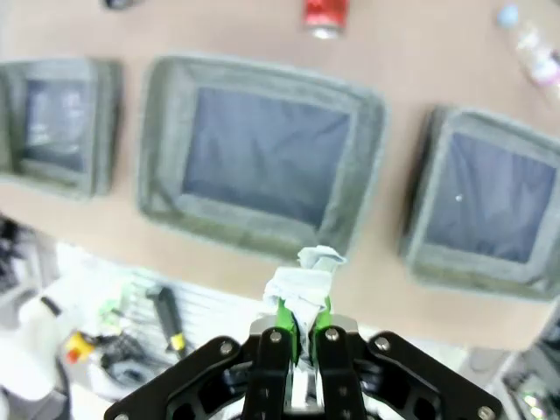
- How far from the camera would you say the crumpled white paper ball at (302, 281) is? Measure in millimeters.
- about 151 mm
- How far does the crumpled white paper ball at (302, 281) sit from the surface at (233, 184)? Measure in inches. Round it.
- about 12 in
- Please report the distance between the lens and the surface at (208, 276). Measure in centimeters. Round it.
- about 50 cm
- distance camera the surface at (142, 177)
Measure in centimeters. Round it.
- about 39 cm
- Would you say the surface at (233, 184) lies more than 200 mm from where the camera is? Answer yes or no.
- yes
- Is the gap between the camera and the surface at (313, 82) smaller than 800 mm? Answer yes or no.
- yes
